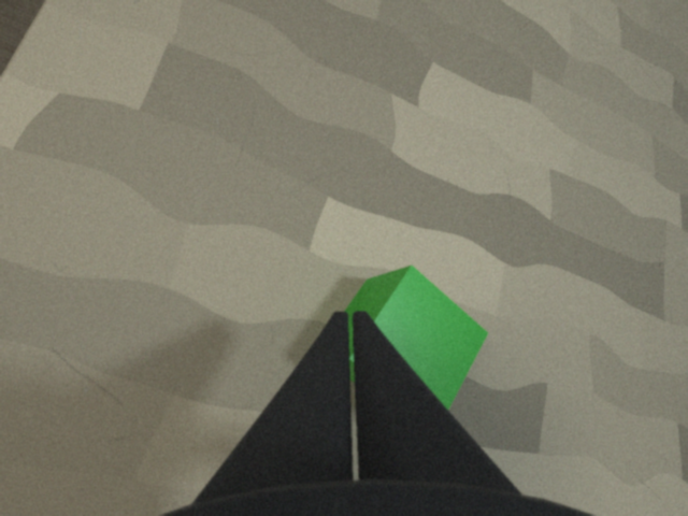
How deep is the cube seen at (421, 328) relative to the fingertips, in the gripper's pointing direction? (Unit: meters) Roughly 0.039 meters ahead of the tips.
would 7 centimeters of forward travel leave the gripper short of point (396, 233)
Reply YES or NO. YES
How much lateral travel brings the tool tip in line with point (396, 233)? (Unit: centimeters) Approximately 2.8 centimeters to the right.
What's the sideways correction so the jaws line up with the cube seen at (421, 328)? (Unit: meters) Maybe 0.030 meters to the right.
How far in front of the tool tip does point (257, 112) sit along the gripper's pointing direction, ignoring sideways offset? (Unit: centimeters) I'd say 11.8 centimeters.
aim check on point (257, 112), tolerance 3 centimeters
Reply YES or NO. NO
